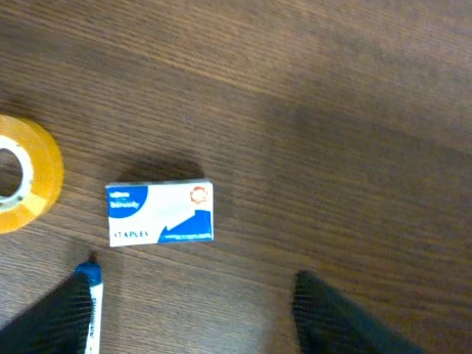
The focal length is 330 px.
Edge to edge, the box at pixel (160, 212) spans 3.1 cm.
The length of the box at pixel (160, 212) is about 5.1 cm.
